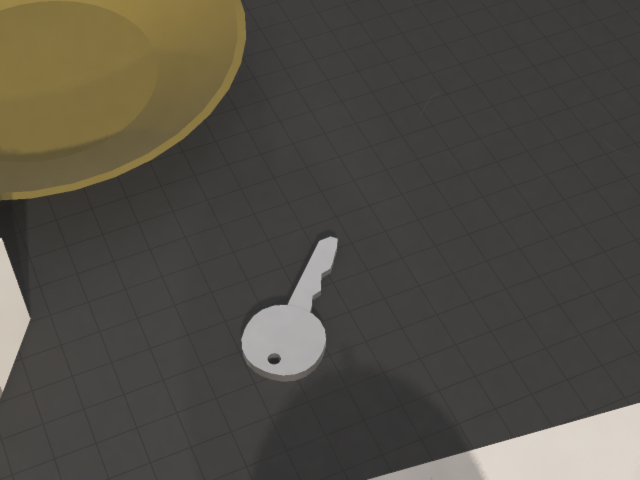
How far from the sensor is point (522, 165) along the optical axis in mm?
390

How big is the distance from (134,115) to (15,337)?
3.91 inches

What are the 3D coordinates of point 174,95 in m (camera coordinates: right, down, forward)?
(-0.051, -0.051, 0.398)

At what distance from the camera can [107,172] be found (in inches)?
14.09

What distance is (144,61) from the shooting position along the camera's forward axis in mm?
418

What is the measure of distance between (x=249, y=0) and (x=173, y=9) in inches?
1.37

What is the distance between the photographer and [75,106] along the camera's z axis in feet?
1.322

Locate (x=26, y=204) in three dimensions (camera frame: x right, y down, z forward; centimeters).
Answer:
(-9.9, -1.2, 38.0)

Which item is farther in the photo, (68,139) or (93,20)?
(93,20)

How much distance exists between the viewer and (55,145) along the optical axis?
1.283 feet

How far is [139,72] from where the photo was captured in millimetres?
414

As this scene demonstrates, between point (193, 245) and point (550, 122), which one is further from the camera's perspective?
point (550, 122)

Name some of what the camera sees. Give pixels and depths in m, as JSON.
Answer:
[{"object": "key", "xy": [291, 326], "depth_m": 0.344}]

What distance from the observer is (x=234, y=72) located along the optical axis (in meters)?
0.386

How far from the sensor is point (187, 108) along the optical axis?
15.11 inches

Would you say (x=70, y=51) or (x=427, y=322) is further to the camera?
(x=70, y=51)

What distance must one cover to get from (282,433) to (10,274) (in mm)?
92
